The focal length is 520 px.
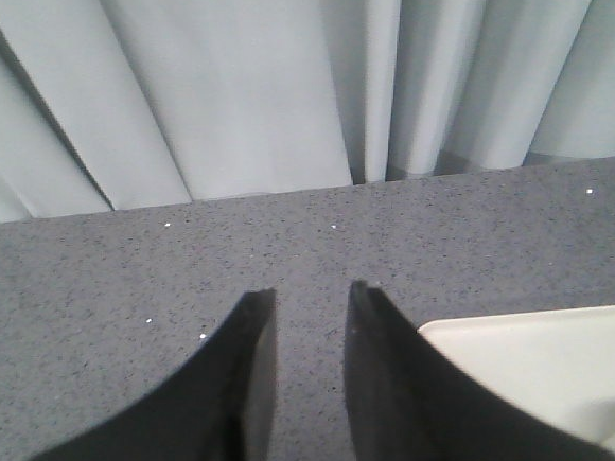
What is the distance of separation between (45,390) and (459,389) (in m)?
0.498

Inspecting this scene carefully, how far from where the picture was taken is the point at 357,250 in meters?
0.566

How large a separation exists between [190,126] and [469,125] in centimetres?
32.7

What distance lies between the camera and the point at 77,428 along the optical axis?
18.27 inches

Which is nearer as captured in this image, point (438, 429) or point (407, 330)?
point (438, 429)

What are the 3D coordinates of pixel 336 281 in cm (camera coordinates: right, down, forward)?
(3.0, 5.3, 54.5)

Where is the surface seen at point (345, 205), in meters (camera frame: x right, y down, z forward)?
(0.044, -0.030, 0.603)

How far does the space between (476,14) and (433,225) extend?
0.224 meters

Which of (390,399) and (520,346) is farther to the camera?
(520,346)

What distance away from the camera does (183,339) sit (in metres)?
0.510

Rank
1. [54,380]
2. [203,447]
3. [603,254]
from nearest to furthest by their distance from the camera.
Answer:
[203,447] → [54,380] → [603,254]

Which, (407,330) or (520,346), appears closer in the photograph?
(407,330)

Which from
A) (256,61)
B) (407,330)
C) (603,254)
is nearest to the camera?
(407,330)

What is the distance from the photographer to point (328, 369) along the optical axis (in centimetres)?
49.1

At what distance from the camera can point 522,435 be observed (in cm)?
6.5

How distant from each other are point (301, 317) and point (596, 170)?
404mm

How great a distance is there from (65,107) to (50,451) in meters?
0.445

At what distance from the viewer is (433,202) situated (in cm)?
60.4

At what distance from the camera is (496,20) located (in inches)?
20.02

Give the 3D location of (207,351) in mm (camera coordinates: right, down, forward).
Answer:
(-17, 21, 90)

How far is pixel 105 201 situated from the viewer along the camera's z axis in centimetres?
58.5

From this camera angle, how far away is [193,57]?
18.27 inches

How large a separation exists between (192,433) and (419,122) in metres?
0.550
